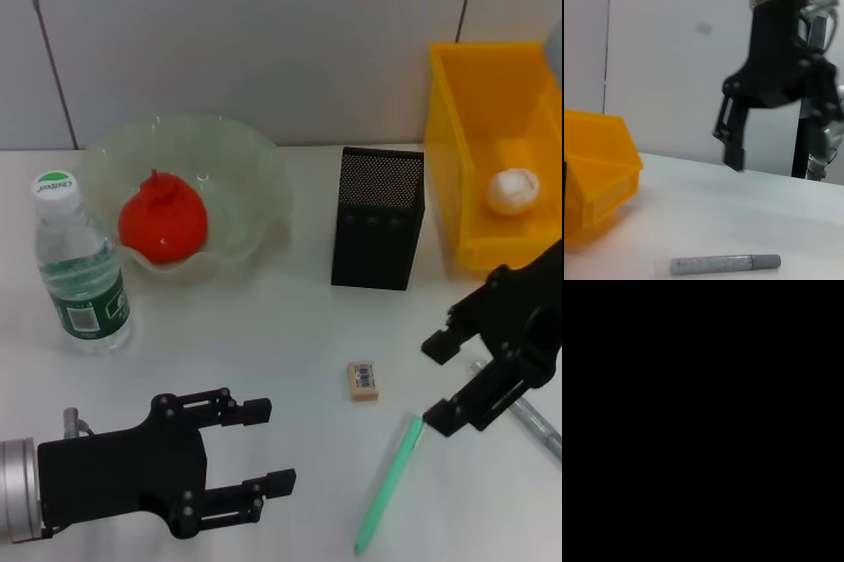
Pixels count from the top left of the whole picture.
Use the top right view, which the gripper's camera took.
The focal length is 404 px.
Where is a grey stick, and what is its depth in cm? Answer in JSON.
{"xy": [725, 265], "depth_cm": 40.2}
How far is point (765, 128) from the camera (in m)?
0.801
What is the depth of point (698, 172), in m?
0.726
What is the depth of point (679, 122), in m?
0.826
